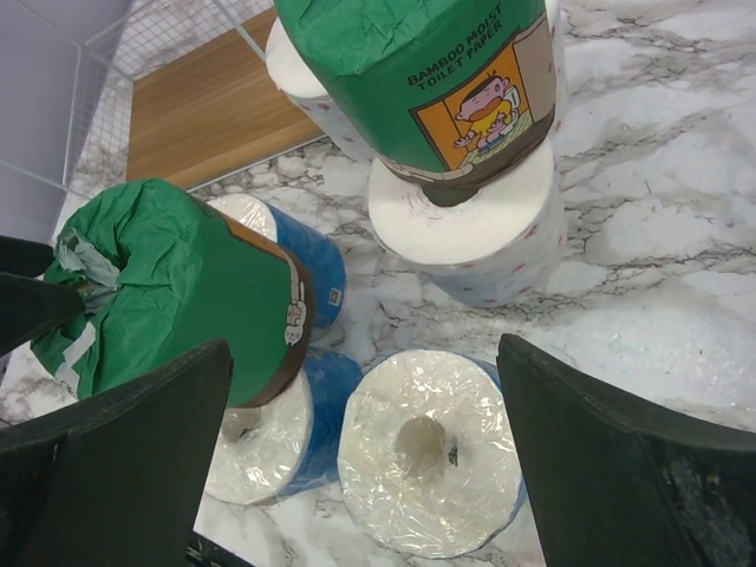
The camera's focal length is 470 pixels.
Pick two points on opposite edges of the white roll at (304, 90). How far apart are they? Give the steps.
Actual size ≈ 12.0 cm
Opposite edges: (268, 40), (354, 158)
Apparent size = √((354 − 268)² + (158 − 40)²) = 146 px
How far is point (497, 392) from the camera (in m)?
0.24
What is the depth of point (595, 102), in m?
0.36
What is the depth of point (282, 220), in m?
0.35
